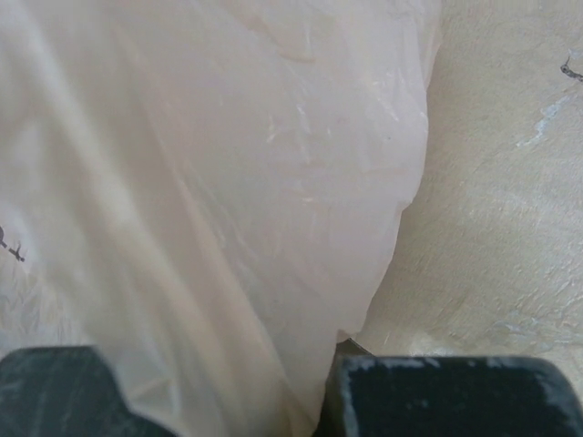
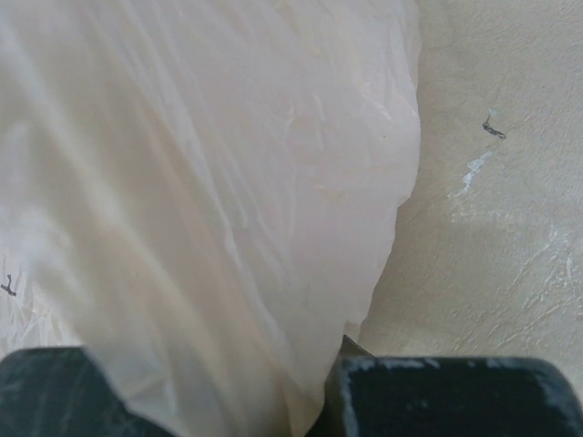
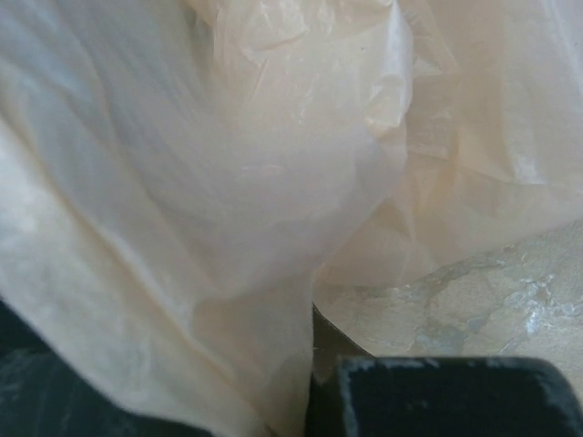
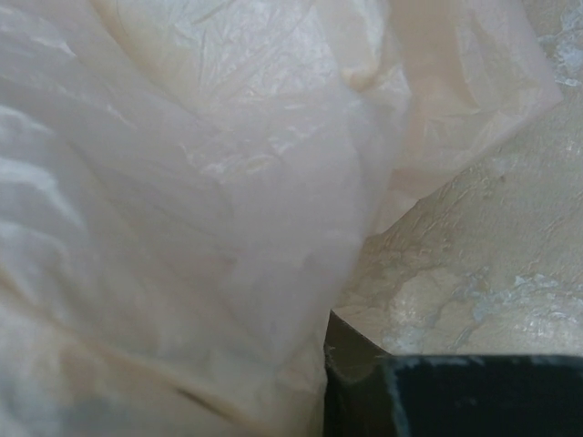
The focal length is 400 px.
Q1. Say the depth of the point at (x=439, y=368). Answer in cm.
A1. about 3.3 centimeters

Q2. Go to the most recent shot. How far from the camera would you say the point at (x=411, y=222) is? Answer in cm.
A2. about 22.0 centimeters

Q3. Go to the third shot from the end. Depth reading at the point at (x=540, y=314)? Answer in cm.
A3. about 18.8 centimeters

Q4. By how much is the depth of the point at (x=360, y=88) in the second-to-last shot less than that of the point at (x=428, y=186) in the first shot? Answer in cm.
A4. 3.1 centimeters

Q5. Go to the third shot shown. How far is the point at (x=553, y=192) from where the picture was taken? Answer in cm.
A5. about 17.6 centimeters

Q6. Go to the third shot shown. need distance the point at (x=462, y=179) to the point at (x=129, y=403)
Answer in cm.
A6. about 18.5 centimeters

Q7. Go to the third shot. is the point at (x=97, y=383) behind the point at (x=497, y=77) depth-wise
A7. no

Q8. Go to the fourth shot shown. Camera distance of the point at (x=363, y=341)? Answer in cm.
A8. about 8.9 centimeters

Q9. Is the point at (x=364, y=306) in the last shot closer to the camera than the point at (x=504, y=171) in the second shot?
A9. no

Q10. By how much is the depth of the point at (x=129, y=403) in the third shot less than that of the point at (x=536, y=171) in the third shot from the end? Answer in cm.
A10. 16.1 centimeters

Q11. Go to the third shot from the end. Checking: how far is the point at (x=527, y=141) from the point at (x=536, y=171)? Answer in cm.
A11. about 1.5 centimeters

